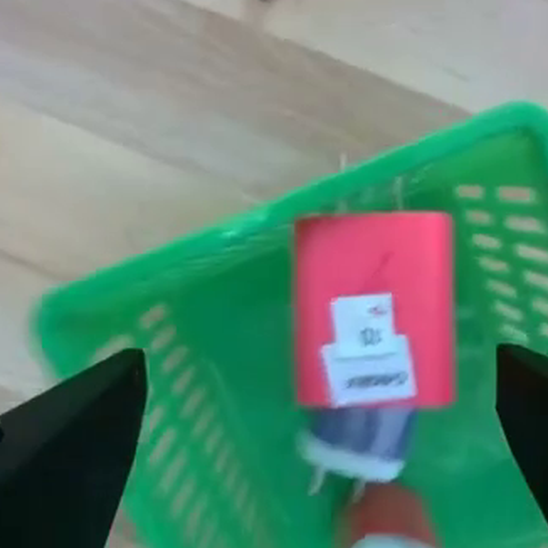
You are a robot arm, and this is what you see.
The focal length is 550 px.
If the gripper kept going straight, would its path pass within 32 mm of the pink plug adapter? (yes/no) Yes.
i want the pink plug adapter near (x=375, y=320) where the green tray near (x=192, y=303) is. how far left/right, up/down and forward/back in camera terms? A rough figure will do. Left 46 mm, up 1 mm and forward 64 mm.
